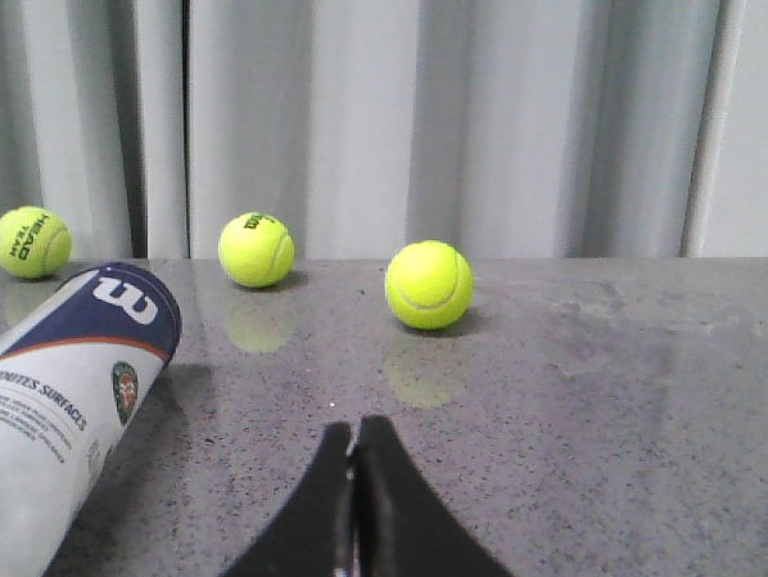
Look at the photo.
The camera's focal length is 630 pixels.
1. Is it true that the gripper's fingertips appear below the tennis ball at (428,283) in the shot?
Yes.
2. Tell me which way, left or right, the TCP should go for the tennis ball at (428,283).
For the tennis ball at (428,283), it's right.
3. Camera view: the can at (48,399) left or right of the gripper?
Looks like left.
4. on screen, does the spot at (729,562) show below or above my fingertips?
The spot at (729,562) appears below the fingertips in the photo.
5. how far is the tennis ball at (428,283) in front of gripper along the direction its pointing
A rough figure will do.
33 centimeters ahead.
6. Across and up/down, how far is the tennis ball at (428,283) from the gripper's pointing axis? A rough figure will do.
It's 5 centimeters right and 8 centimeters down in the gripper's frame.
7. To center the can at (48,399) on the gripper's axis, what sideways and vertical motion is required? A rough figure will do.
The in-plane displacement from the gripper axis to the can at (48,399) amounts to 12 centimeters left and 5 centimeters down.
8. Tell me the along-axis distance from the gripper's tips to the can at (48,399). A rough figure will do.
Estimated 11 centimeters.
